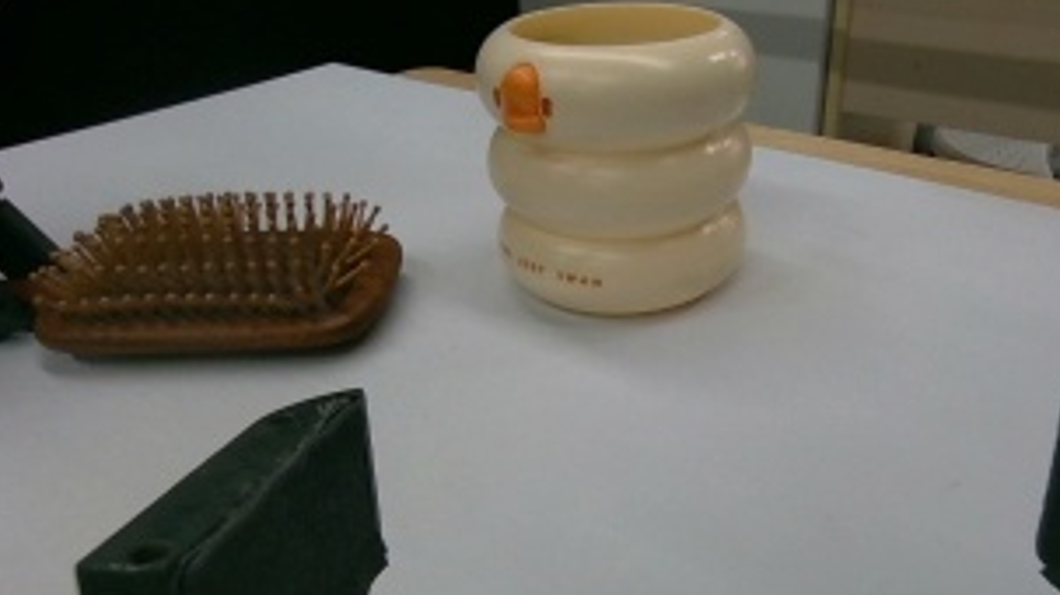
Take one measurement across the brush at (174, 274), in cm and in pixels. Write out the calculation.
True span ≈ 13.2 cm
Edges: (36, 274), (397, 274)
Span in the image = 397 − 36 = 361 px
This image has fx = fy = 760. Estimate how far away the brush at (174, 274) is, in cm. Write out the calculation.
Depth = focal length × true span / span in the image = 760 × 13.2 / 361 = 27.8 cm
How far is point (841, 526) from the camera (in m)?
0.21
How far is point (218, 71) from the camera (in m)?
1.36
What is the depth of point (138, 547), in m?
0.06
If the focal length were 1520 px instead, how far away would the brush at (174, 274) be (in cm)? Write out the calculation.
Depth = focal length × true span / span in the image = 1520 × 13.2 / 361 = 55.6 cm
